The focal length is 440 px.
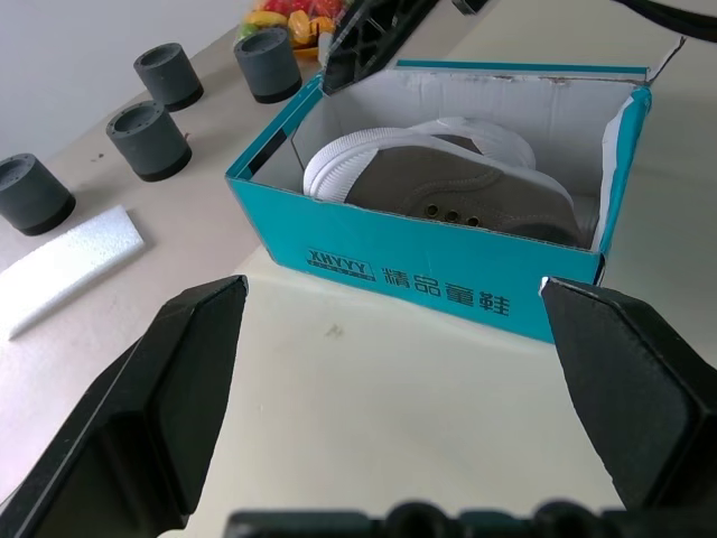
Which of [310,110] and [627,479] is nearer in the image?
[627,479]

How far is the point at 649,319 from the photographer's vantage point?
74 millimetres

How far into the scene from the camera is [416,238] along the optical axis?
9.64 inches

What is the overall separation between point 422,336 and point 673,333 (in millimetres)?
216

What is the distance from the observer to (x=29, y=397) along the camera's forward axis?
0.334m

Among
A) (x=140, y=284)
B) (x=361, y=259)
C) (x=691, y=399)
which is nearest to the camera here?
(x=691, y=399)

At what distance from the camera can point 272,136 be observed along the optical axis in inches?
12.23

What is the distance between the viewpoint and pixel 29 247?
0.455 meters

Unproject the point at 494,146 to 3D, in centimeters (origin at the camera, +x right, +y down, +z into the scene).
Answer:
(8.6, -7.8, 27.6)

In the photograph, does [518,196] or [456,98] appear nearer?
[518,196]

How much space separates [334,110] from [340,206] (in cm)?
14.0

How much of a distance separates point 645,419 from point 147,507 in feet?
0.254

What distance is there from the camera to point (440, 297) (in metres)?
0.281

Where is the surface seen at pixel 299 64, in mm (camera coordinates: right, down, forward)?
(-73, -259, 552)

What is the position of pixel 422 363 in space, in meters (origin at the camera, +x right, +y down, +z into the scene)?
(0.040, 0.058, 0.273)

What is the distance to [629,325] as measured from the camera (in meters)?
0.073

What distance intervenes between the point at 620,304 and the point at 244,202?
0.257m

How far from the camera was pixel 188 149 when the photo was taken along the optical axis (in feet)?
1.619

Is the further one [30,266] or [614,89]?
[30,266]

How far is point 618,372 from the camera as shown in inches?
2.94

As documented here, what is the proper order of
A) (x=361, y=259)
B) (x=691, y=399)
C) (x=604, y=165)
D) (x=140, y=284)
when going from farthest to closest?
(x=140, y=284) > (x=361, y=259) > (x=604, y=165) > (x=691, y=399)

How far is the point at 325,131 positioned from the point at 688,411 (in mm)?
326

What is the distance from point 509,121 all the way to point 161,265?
31.1 centimetres
